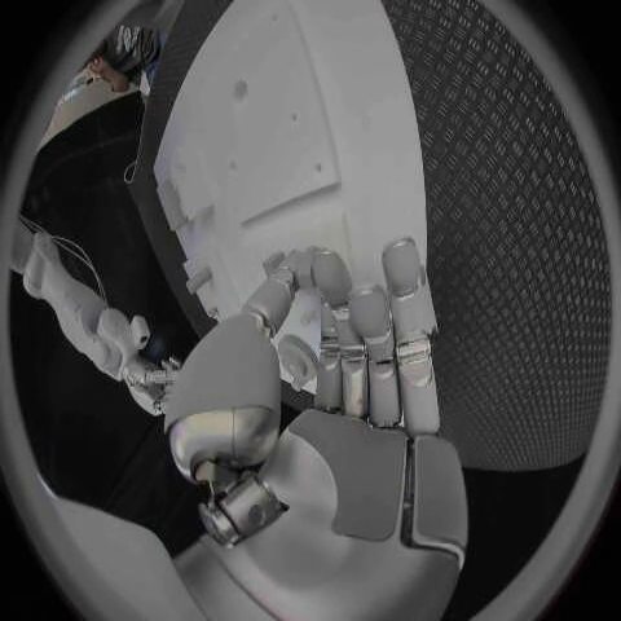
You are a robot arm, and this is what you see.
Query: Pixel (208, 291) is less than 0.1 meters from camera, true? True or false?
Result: false
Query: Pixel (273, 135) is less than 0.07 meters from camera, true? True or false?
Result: false
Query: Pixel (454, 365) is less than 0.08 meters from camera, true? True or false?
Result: false
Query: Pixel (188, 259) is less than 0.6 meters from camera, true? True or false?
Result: true
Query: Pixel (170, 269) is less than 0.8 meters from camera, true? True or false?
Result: true
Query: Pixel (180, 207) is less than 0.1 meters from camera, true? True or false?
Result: false
